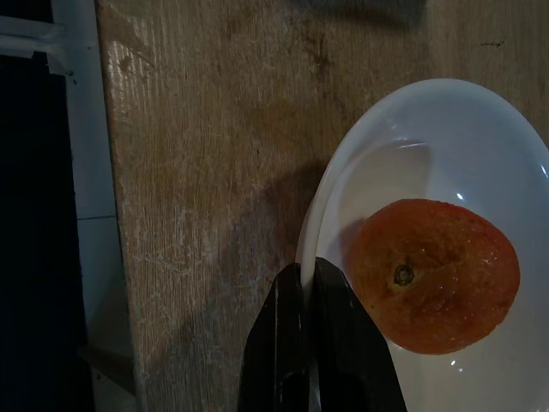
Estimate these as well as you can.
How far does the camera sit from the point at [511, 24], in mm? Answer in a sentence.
The estimated depth of the point at [511, 24] from the camera is 254 millimetres.
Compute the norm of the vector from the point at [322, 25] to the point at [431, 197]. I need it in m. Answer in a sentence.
The segment joining the point at [322, 25] and the point at [431, 197] has a length of 0.102 metres.
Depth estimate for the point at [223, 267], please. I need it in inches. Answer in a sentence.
The range from the camera to the point at [223, 267] is 5.7 inches.
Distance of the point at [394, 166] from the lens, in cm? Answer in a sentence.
From the lens, the point at [394, 166] is about 14.8 centimetres away.
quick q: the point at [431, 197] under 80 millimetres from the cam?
no
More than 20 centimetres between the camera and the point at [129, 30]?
no
